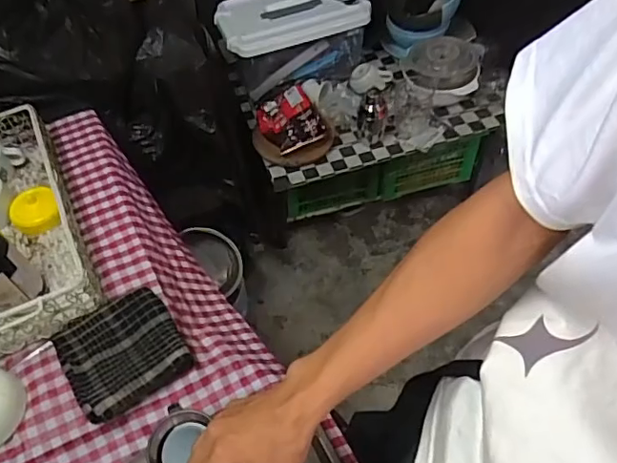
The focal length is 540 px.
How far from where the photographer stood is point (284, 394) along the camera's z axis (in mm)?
442

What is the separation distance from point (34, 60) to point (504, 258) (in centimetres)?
80.4

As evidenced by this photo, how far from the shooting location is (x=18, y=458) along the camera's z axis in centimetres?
61.0

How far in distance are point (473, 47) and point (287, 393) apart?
4.162 ft

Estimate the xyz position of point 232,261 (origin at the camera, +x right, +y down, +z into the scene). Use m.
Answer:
(-0.200, 0.077, 1.377)

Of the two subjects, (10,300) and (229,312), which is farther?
(229,312)

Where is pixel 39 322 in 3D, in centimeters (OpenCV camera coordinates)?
(-35.0, 11.8, 67.4)

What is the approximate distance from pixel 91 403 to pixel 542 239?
524 mm

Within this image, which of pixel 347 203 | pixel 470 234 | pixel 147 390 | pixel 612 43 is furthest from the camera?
pixel 347 203

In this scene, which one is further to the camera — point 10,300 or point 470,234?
point 10,300

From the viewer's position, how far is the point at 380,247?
1.649 metres

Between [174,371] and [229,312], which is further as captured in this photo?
[229,312]

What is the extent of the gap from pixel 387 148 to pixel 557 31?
99.3 cm

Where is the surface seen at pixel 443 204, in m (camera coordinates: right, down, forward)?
(0.419, -0.082, 1.747)

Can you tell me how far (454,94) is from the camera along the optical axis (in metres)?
1.412

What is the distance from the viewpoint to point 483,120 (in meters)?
1.418

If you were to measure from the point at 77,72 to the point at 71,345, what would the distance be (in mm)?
493

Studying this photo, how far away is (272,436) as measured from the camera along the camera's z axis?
421mm

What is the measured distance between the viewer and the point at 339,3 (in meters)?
1.393

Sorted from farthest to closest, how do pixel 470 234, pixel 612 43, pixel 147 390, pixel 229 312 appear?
pixel 229 312 > pixel 147 390 > pixel 470 234 > pixel 612 43

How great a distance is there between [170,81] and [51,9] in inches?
9.07

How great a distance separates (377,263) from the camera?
160.4cm

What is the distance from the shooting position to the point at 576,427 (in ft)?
1.164
